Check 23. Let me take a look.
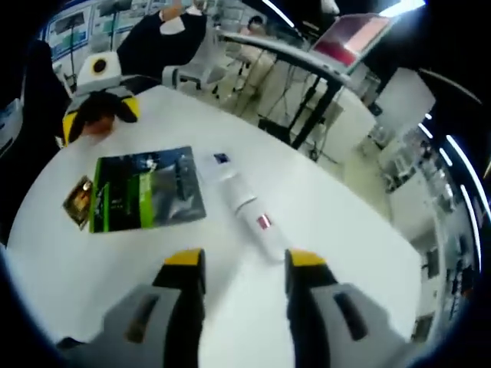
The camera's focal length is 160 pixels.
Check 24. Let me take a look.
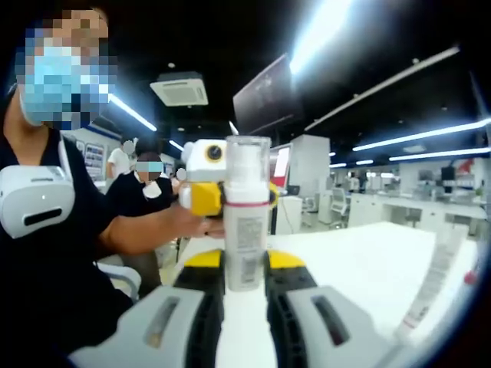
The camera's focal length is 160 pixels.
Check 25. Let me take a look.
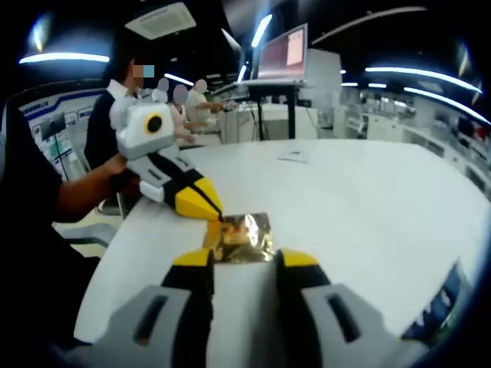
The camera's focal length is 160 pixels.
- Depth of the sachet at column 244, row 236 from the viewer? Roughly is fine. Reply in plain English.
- The depth is 15 cm.
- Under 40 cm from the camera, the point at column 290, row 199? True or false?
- True
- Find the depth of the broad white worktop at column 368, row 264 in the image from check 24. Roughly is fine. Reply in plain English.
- The depth is 32 cm.
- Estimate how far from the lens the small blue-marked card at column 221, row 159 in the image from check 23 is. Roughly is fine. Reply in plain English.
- It's roughly 25 cm from the lens.
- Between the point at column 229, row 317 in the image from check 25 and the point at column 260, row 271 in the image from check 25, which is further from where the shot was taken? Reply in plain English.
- The point at column 260, row 271 in the image from check 25, by depth.
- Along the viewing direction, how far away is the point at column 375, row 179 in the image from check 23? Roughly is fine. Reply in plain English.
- 206 cm from the camera.
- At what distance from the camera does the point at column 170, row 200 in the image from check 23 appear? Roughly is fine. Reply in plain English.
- Around 18 cm.
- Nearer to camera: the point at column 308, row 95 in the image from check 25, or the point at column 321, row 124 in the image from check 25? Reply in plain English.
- Pretty sure it's the point at column 321, row 124 in the image from check 25.
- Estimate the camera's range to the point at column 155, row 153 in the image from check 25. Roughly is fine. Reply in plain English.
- Its depth is about 19 cm.
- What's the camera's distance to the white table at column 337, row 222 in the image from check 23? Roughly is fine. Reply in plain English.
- About 25 cm from the camera.
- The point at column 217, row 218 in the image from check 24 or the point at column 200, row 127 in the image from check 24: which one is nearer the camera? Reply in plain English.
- The point at column 217, row 218 in the image from check 24, by the look of it.
